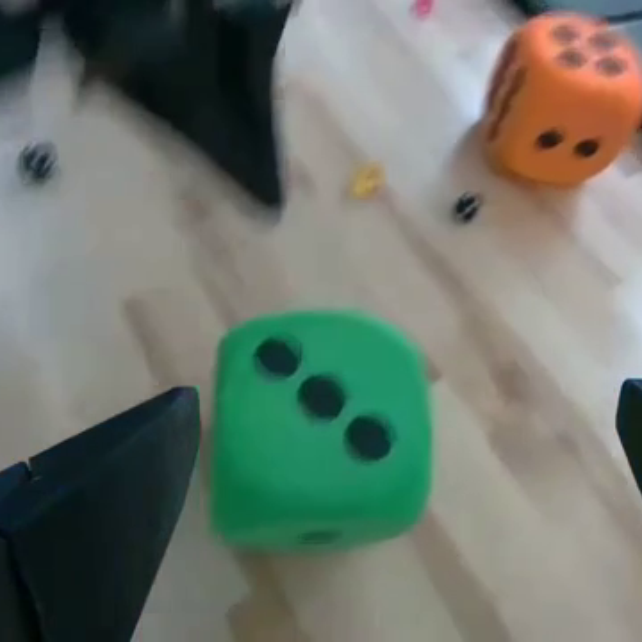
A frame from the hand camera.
Input: If the bright green die at pixel (x=321, y=425) and the orange die at pixel (x=567, y=97) were packed into a tray keeping their left-to-right order from the photo, which end would the bright green die at pixel (x=321, y=425) go in, right or left?
Options: right | left
Output: left
Input: If the arm must approach the bright green die at pixel (x=321, y=425) from the side without crossing over the orange die at pixel (x=567, y=97) in the image, should it come from the right or left?
Options: left | right
Output: left
